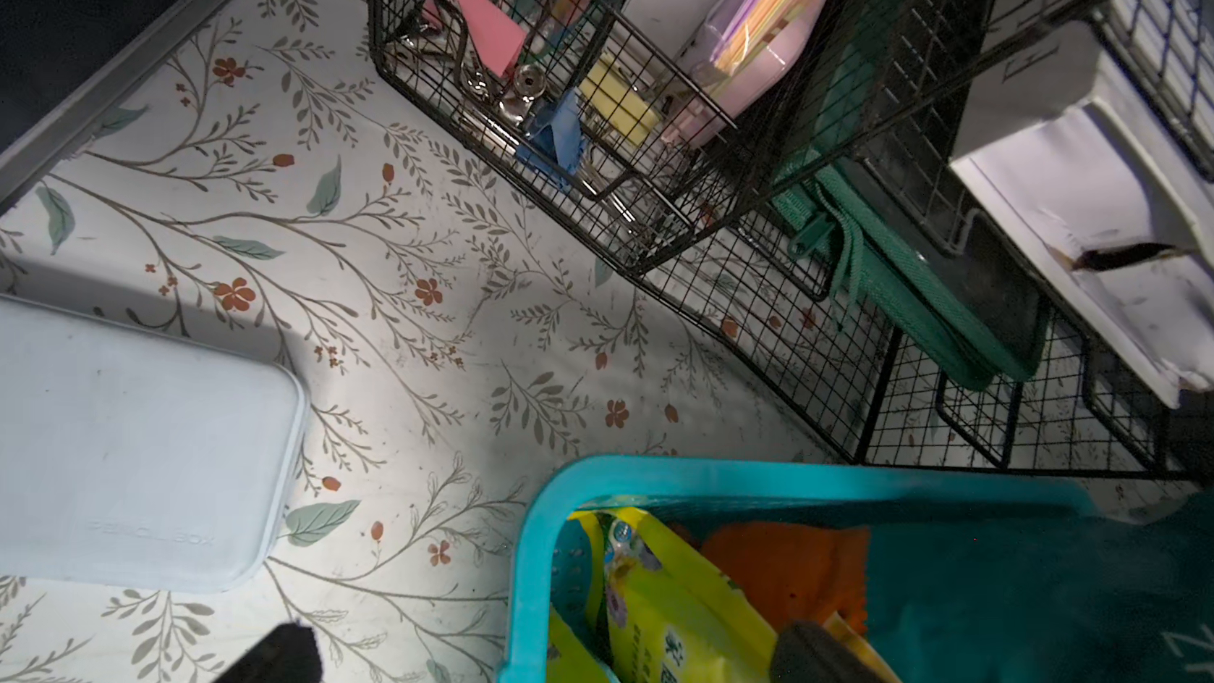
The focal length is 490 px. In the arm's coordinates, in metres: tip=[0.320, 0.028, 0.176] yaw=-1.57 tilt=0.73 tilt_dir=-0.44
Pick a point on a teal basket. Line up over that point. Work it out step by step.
Teal basket: at (701, 492)
Going straight down, the gripper lands at: (423, 536)
Gap right in the image ≈ 0.088 m
Gap up in the image ≈ 0.023 m
Image right, in the arm's axes = (cos(yaw), sin(yaw)) = (cos(-1.57), sin(-1.57)) = (0.001, -1.000)
Image up, in the arm's axes = (-sin(yaw), cos(yaw)) = (1.000, 0.001)
Move = gap right * image right + gap up * image up = 0.088 * (0.001, -1.000) + 0.023 * (1.000, 0.001) = (0.023, -0.088) m
New position = tip + move = (0.320, 0.028) + (0.023, -0.088) = (0.343, -0.060) m
Length of the move = sqrt(0.023^2 + (-0.088)^2) = 0.091 m
Lined up before the move (within 0.02 m)? 0.091 >= 0.02, so no
